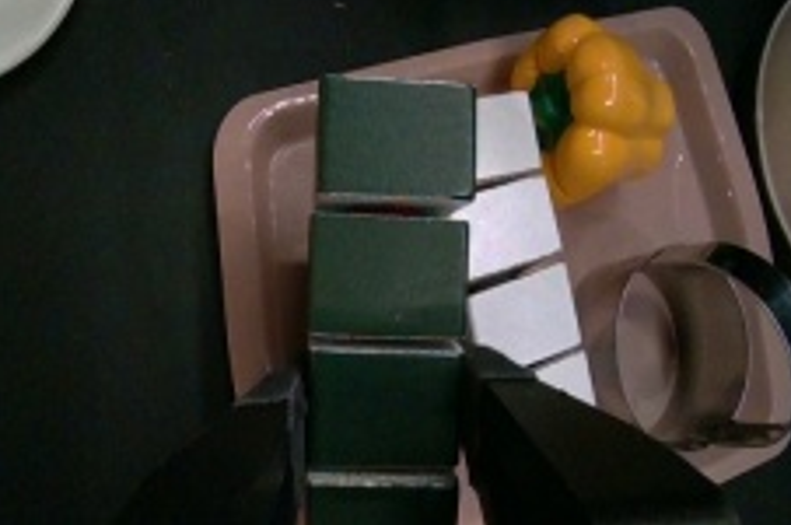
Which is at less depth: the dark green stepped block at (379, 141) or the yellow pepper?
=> The dark green stepped block
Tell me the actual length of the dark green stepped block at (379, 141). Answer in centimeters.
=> 3.3 centimetres
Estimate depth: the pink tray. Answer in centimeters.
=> 18.4 centimetres
